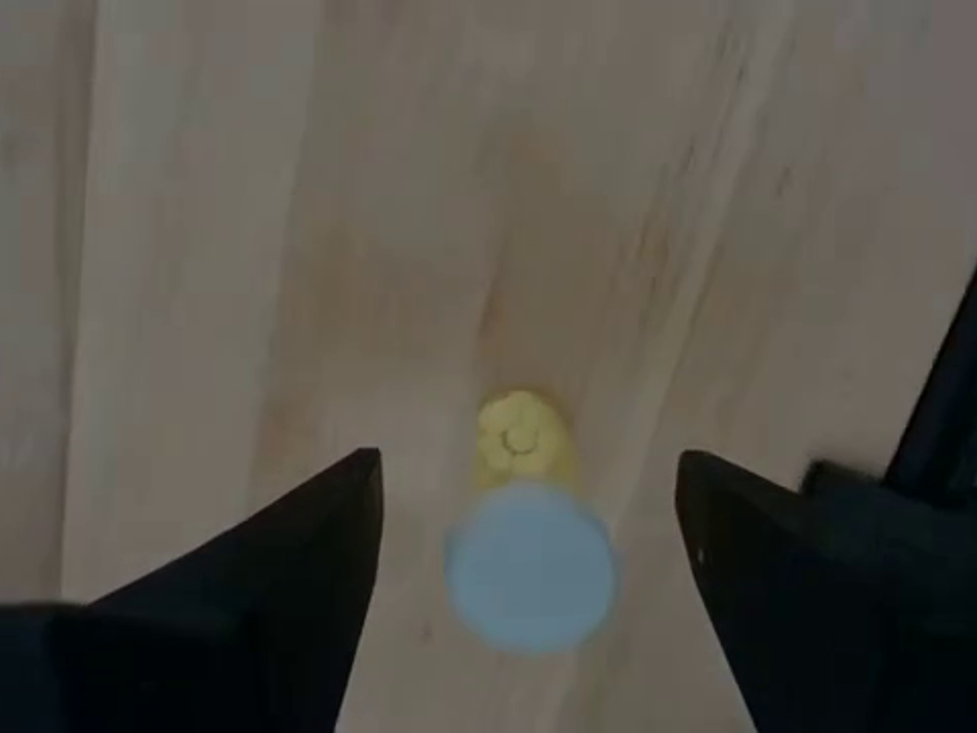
You're looking through the wrist camera. How would you move to aim straight at the pale round cap seen at 526,560? -> Left by 0.003 metres, then down by 0.004 metres.
